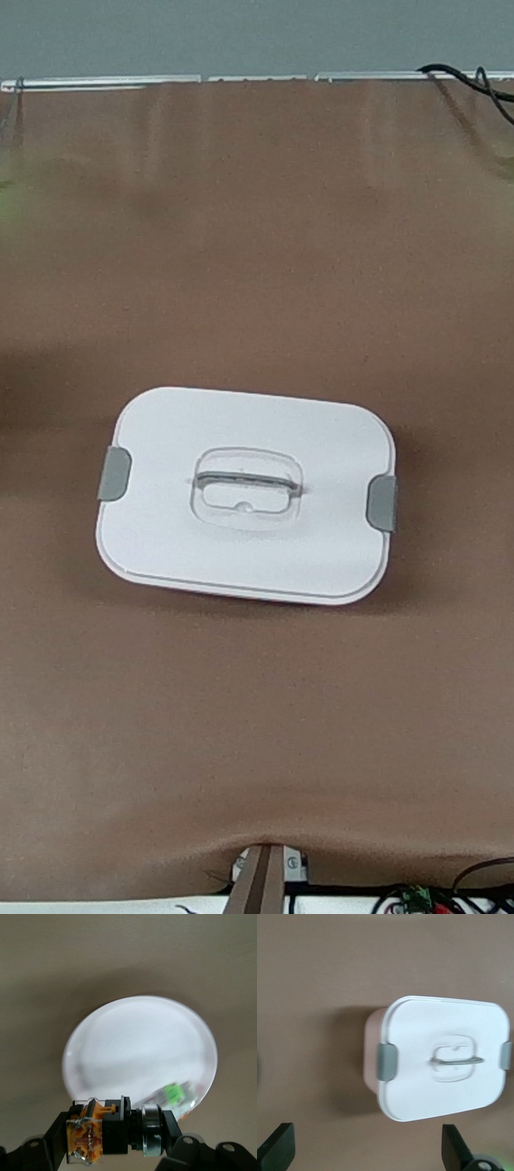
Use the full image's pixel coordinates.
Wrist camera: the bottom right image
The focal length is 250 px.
The box at (443, 1056) lies ahead of the gripper tips, along the gripper axis, by 32.9 centimeters.
In the gripper frame, the vertical correction needed to align with the box at (443, 1056) is 0.8 centimeters up.
Relative to the jaws, the side-to-side position of the box at (443, 1056) is 12.7 centimeters to the right.
